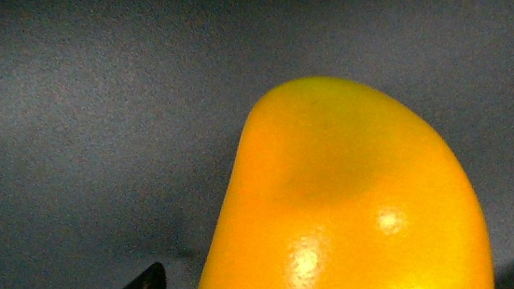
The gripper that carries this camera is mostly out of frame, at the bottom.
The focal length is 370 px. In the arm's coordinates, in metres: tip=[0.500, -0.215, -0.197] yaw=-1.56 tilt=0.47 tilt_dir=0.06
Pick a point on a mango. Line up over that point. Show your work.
Mango: at (348, 266)
Going straight down, the gripper lands at: (302, 278)
Error right in the picture ≈ 0.005 m
Error up in the picture ≈ 0.013 m
Picture right, in the arm's axes = (cos(yaw), sin(yaw)) = (cos(-1.56), sin(-1.56)) = (0.011, -1.000)
Picture up, in the arm's axes = (-sin(yaw), cos(yaw)) = (1.000, 0.011)
Move = error right × picture right + error up × picture up = 0.005 × (0.011, -1.000) + 0.013 × (1.000, 0.011) = (0.013, -0.005) m
Goal = tip + move = (0.500, -0.215) + (0.013, -0.005) = (0.513, -0.220) m
Length of the move = √(0.013² + (-0.005)²) = 0.014 m
Lined up already (within 0.02 m)? 0.014 < 0.02, so yes
